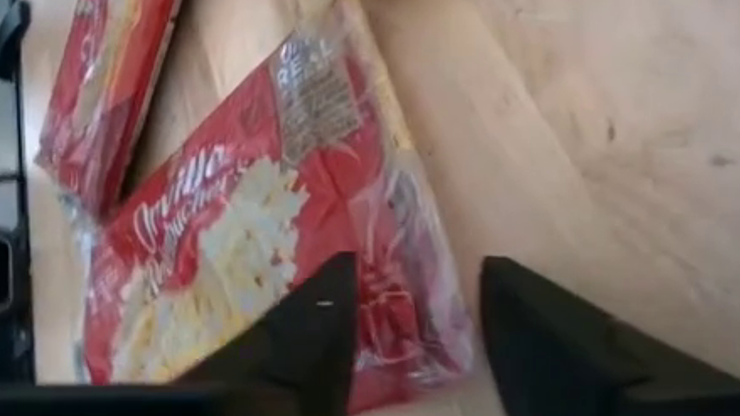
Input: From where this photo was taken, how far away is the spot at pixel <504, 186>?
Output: The range from the camera to the spot at pixel <504, 186> is 4.5 in.
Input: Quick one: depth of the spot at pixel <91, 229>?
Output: The camera sees the spot at pixel <91, 229> at a depth of 9.7 in.
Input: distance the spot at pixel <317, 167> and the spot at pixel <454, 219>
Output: Going straight from the spot at pixel <317, 167> to the spot at pixel <454, 219> covers 1.3 in.
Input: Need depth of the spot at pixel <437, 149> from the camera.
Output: The camera sees the spot at pixel <437, 149> at a depth of 5.0 in.
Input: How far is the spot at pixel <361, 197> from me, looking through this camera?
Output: The spot at pixel <361, 197> has a depth from the camera of 4.7 in.
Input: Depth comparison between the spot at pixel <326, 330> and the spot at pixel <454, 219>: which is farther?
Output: From the camera's viewpoint, the farther of the spot at pixel <326, 330> and the spot at pixel <454, 219> is the spot at pixel <454, 219>.
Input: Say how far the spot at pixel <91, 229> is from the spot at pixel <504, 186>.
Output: The spot at pixel <504, 186> lies at a distance from the spot at pixel <91, 229> of about 8.1 in.
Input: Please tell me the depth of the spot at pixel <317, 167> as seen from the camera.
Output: The depth at the spot at pixel <317, 167> is 5.1 in.
